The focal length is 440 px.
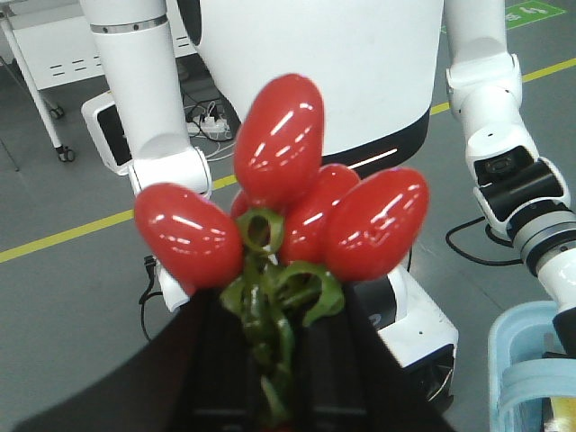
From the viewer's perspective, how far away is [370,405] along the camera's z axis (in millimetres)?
82

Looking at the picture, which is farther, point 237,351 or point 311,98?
point 311,98

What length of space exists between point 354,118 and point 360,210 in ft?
1.385

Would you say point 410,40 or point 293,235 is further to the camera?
point 410,40

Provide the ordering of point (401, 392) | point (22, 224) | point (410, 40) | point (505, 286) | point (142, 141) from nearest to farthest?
point (401, 392)
point (410, 40)
point (142, 141)
point (505, 286)
point (22, 224)

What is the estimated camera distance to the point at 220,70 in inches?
19.90

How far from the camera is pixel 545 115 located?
198.3cm

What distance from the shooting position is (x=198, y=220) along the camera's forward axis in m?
0.114

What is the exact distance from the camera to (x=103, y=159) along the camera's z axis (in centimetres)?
201.4

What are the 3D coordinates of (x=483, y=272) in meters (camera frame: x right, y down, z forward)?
(0.647, 0.236, 1.392)

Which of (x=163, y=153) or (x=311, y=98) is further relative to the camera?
(x=163, y=153)

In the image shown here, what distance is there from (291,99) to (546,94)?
2.400 m

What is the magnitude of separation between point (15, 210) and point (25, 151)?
1.623 ft

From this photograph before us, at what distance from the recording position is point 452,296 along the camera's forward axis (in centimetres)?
134.0

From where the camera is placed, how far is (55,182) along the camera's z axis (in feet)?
6.740

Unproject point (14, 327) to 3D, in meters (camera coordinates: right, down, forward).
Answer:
(-0.843, 0.423, 1.452)

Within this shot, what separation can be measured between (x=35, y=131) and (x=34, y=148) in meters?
0.188

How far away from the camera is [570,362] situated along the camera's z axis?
33.5cm

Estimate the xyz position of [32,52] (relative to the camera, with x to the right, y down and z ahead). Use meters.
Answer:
(-1.039, -0.617, 1.921)

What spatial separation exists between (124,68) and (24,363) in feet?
4.008

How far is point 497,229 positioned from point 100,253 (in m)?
1.494

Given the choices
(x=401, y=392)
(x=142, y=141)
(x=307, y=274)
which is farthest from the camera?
(x=142, y=141)

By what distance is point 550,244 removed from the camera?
40.6cm
